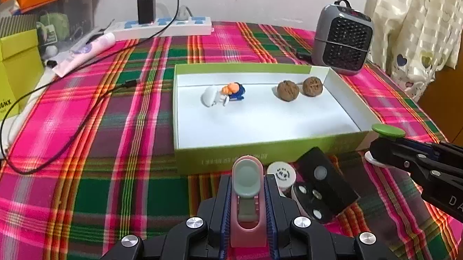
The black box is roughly 1 inch across.
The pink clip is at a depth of 4 inches.
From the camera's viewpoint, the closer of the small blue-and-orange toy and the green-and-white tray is the green-and-white tray.
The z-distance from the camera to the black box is 7 inches.
